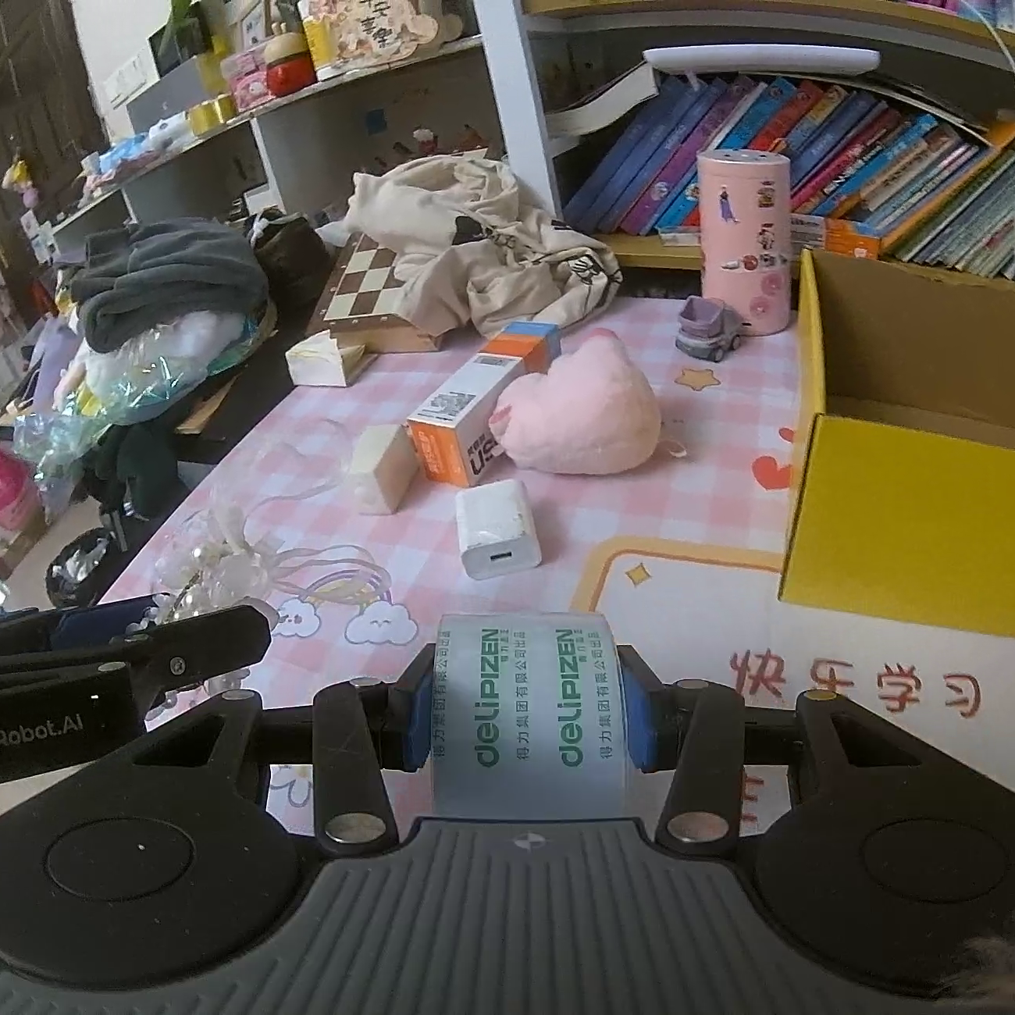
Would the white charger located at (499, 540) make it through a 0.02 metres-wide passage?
nope
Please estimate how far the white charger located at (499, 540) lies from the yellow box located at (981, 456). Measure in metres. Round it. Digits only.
0.24
